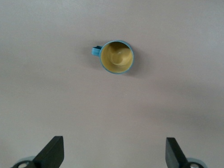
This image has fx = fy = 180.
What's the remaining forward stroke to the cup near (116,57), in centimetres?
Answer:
Close to 36.3 cm.
